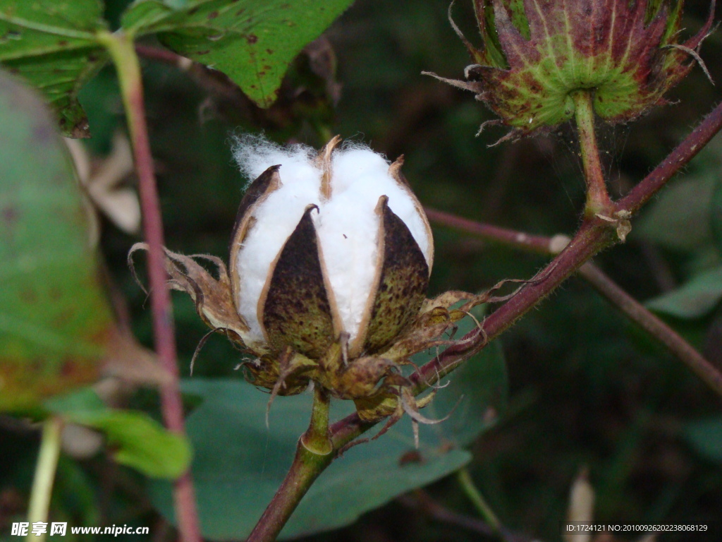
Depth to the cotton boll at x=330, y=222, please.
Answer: Somewhere near 8.3 in.
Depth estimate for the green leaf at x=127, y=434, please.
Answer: Depth: 6.5 in.
